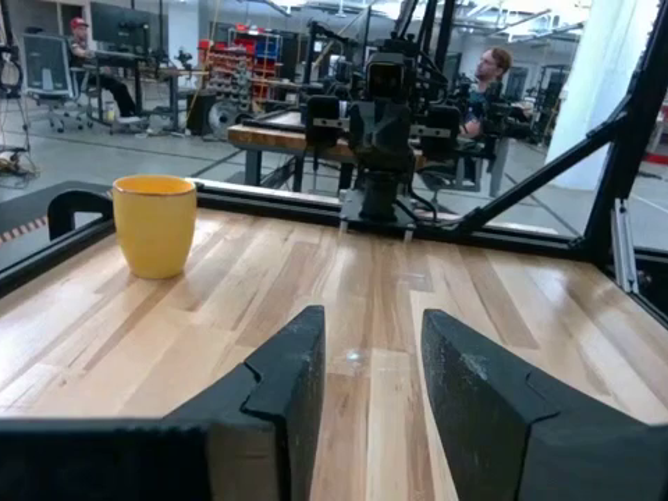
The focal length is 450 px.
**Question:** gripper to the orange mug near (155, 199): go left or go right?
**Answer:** My answer: left.

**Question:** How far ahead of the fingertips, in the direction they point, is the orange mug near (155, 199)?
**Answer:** 36.3 centimeters along the approach axis.

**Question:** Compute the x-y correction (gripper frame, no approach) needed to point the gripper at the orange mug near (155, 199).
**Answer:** You'd move 20.3 centimeters to the left and 5.0 centimeters down.

